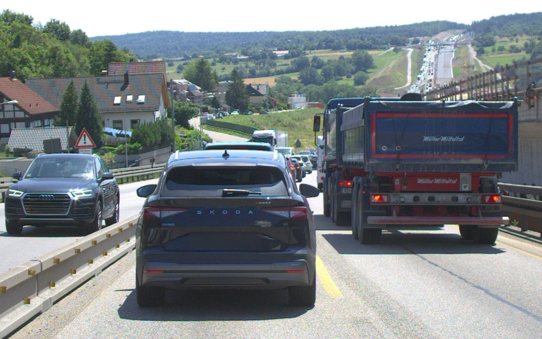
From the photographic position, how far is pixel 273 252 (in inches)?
477

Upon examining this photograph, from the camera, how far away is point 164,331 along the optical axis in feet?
37.3

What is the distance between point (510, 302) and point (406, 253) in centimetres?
650

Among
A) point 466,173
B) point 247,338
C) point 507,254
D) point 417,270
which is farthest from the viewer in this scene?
point 466,173

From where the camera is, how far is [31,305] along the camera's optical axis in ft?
39.3

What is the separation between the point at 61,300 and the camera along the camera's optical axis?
1338cm

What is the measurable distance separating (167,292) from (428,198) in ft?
33.4

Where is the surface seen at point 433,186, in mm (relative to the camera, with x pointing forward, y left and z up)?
(21505, -2703, -275)

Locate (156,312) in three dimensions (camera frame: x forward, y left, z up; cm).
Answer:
(1242, 110, -137)

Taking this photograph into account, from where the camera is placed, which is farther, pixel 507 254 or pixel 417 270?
pixel 507 254

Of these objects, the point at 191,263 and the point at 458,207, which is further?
the point at 458,207

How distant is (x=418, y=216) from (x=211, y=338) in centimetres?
1203

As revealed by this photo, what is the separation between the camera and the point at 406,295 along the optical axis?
14.4 metres

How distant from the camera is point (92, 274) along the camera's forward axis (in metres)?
15.5

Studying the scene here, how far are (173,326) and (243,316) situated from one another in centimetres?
100

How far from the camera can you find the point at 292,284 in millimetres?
12070

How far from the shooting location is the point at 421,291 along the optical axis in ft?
48.8

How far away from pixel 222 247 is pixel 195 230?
329 mm

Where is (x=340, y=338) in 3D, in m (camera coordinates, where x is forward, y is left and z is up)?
(10.97, -0.59, -1.42)

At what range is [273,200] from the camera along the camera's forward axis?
12126 mm

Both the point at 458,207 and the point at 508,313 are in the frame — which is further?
the point at 458,207

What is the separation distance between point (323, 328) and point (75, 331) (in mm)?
2210

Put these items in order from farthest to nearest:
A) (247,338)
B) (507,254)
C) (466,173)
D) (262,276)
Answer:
(466,173) → (507,254) → (262,276) → (247,338)
